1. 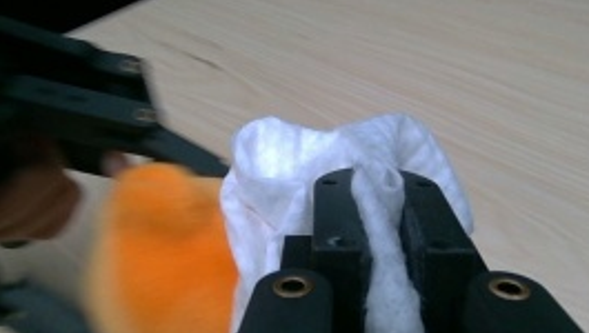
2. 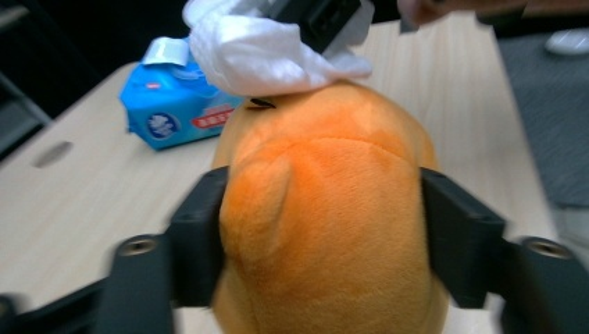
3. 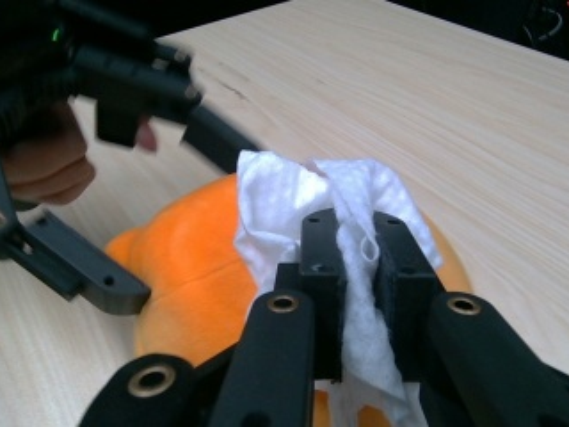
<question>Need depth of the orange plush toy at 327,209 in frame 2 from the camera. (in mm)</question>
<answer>about 72 millimetres</answer>
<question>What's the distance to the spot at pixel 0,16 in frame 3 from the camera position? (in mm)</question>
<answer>about 143 millimetres</answer>
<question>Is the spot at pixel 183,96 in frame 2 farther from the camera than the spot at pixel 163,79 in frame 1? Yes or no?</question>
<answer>no</answer>
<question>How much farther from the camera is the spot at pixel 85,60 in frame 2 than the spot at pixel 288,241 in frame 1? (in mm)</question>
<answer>1172 millimetres</answer>
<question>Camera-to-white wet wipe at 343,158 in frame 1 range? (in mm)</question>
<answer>about 114 millimetres</answer>
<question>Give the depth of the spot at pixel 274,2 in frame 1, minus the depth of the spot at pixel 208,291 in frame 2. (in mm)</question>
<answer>441 millimetres</answer>
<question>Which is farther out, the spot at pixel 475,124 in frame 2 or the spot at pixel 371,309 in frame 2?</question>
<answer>the spot at pixel 475,124 in frame 2</answer>
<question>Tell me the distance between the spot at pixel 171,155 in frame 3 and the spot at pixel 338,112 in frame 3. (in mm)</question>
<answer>about 159 millimetres</answer>
